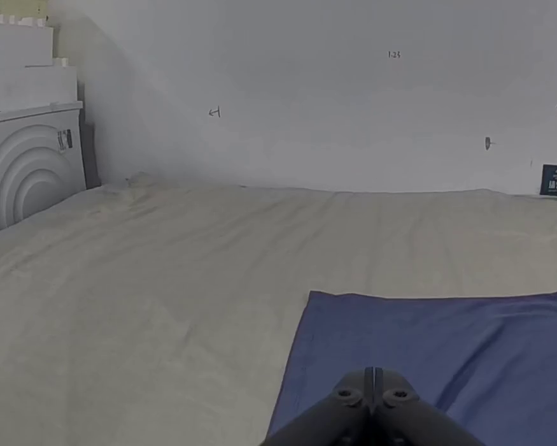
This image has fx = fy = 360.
Prompt: Guess how far the point at [538, 78] is from the lens. (Unit: inches) No need to be exact. Return JSON.
Response: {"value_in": 36}

Prompt: The point at [542, 141] or the point at [196, 6]: which one is farther away from the camera? Return JSON.
Response: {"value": "point at [196, 6]"}

Prompt: If I'm looking through this camera, how far away is the point at [389, 260], in inches? No need to be exact. Return JSON.
Response: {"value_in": 25}

Prompt: What is the true 3D distance from the point at [196, 6] to the point at [469, 64], in inches? No need to be exact. Return JSON.
Response: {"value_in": 39}

Prompt: What distance is the point at [76, 153] from the camera at, in inches? No need to be exact. Return JSON.
Response: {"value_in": 53}

Prompt: Is the point at [384, 70] less than 60in away from where the picture was taken? Return JSON.
Response: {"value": true}

Prompt: is the point at [469, 64] further away than 80in from cam
Return JSON.
Response: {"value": false}

